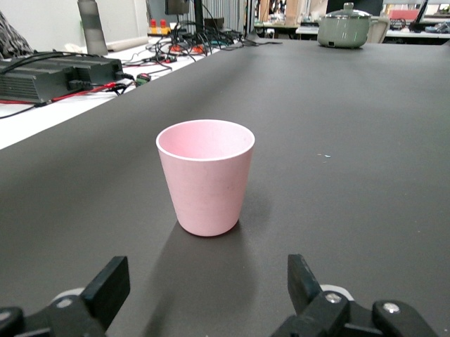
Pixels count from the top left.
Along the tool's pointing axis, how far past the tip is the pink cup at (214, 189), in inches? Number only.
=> 1.6
